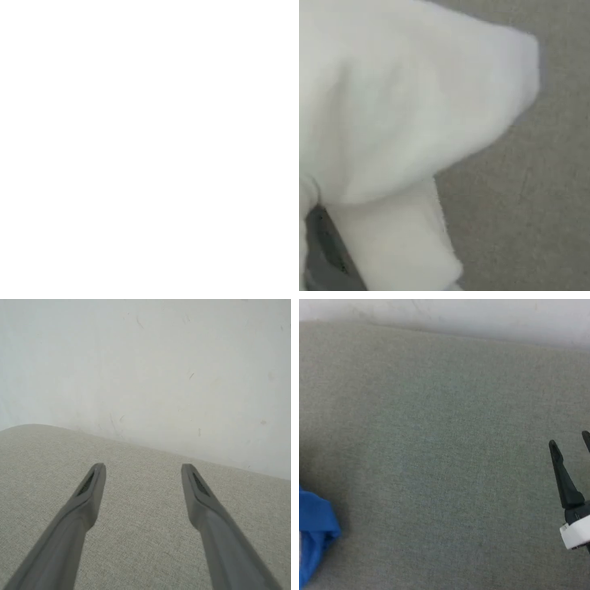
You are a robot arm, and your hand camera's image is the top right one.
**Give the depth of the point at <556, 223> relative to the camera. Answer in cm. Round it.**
20 centimeters

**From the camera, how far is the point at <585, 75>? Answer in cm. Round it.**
24 centimeters

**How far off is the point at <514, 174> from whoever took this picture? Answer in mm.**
203 millimeters

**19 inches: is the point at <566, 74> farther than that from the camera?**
no

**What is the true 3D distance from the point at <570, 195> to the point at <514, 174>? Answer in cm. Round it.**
2 centimeters

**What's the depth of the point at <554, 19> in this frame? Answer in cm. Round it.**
26 centimeters

